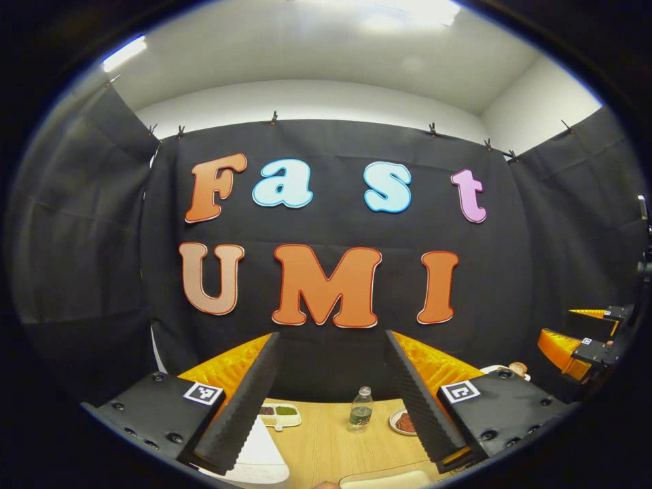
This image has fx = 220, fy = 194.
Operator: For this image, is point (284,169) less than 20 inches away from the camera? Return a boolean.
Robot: False
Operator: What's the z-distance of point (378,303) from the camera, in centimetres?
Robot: 66.3 centimetres.
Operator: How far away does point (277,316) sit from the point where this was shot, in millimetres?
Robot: 683 millimetres.
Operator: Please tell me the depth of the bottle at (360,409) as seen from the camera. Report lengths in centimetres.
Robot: 37.3 centimetres.
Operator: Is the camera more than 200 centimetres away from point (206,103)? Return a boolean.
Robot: False
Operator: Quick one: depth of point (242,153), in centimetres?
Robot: 83.5 centimetres.
